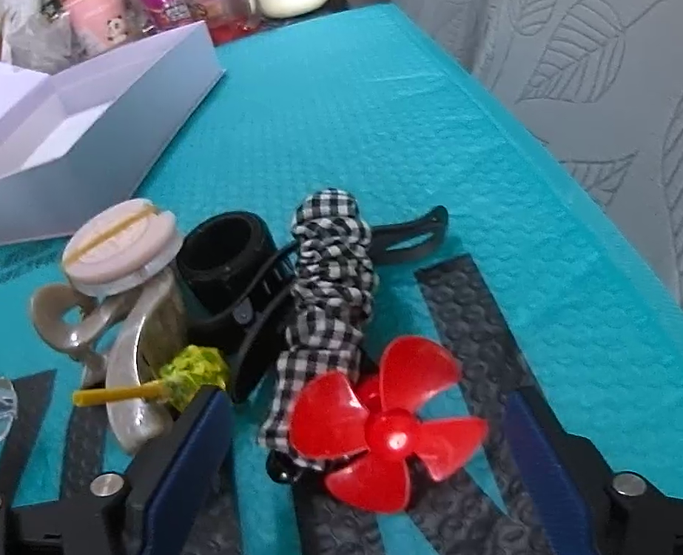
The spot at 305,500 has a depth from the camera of 5 in.
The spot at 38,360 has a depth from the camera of 8 in.
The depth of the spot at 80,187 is 9 in.
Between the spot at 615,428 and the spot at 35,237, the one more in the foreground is the spot at 615,428.
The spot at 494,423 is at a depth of 5 in.
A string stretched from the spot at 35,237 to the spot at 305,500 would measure 11 in.
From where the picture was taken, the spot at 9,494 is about 6 in away.
